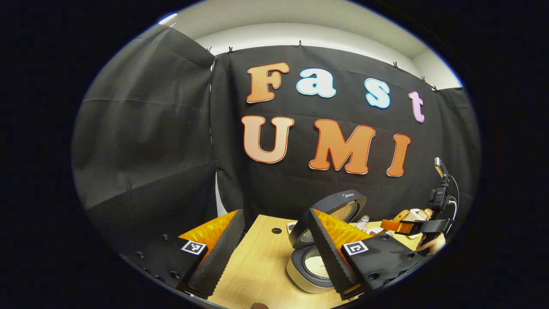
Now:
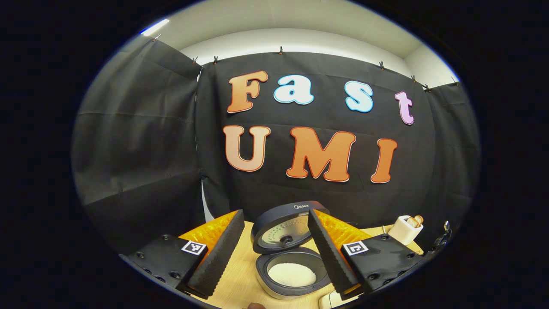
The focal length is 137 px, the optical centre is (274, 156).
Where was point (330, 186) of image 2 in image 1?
[350, 178]
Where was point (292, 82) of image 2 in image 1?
[314, 75]
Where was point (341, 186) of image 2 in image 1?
[360, 178]
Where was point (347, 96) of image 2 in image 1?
[367, 92]
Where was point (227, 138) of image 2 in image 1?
[246, 129]
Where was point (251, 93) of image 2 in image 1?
[272, 84]
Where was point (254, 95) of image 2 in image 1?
[275, 86]
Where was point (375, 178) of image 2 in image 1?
[390, 172]
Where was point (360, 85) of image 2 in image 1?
[378, 82]
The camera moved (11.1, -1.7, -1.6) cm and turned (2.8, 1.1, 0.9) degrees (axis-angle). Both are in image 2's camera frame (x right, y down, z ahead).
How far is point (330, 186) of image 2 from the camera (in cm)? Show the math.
Same point in image 1: (350, 178)
Lens distortion: too large to triangulate
Depth: about 69.5 cm
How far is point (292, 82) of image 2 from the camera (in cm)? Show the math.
Same point in image 1: (314, 75)
Lens distortion: too large to triangulate
Depth: about 71.9 cm
